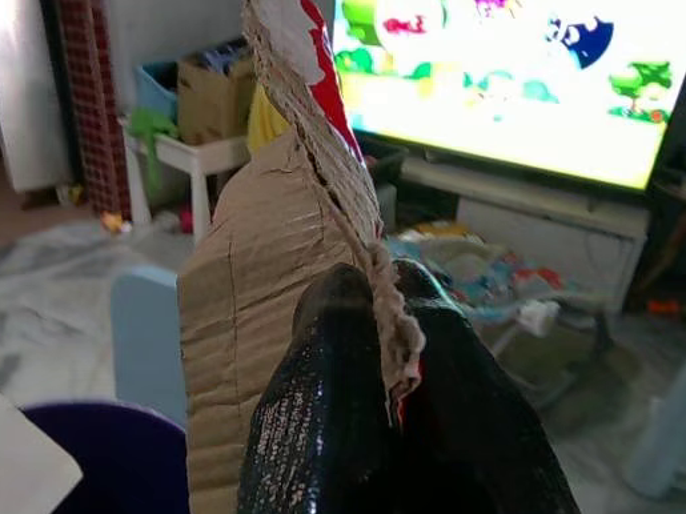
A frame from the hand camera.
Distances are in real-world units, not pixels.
### Q: distance between point (682, 433) and point (33, 510)?
105.8 cm

### Can you tell me whether point (348, 278) or point (682, 433) is closer to the camera?
point (348, 278)

### farther from camera: point (356, 400) or point (324, 56)?
point (324, 56)

